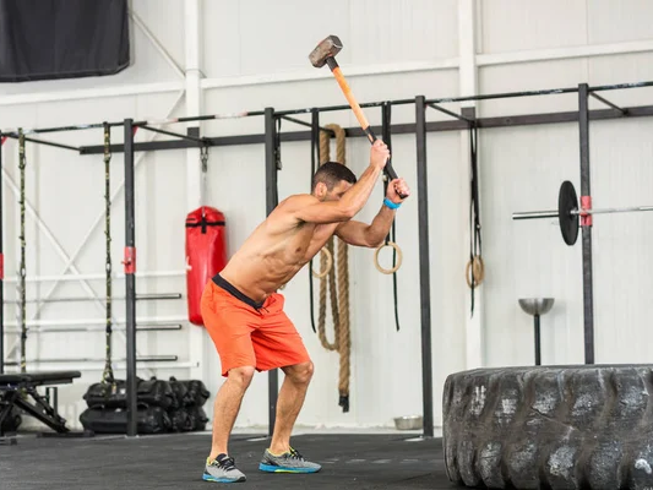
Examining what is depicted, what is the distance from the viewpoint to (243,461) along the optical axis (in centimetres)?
593

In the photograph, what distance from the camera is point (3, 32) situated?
9.79 metres

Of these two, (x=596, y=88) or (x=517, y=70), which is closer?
(x=596, y=88)

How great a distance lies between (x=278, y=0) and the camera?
9360mm

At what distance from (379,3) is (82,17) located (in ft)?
8.18

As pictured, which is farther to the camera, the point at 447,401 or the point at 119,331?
the point at 119,331

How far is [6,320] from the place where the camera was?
32.5 feet

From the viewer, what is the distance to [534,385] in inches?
150

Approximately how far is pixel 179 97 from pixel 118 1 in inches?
36.6

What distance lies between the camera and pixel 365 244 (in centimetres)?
523

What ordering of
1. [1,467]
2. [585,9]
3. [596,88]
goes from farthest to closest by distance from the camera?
[585,9], [596,88], [1,467]

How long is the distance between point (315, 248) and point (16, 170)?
18.1 ft

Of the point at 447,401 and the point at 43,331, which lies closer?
the point at 447,401

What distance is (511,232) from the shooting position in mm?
8637

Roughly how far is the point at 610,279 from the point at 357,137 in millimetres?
2210

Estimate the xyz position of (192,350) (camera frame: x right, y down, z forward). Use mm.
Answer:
(-1072, 851, 9308)

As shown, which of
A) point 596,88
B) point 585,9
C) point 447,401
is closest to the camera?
point 447,401

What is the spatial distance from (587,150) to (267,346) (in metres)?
2.72

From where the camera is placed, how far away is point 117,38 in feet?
31.3

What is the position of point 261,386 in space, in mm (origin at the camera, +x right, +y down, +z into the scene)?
(-515, 1122, 9189)

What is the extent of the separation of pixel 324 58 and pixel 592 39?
3902 mm

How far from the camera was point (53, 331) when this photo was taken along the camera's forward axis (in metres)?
9.80

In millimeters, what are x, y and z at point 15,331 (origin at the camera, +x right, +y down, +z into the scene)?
(-2641, 733, 9843)
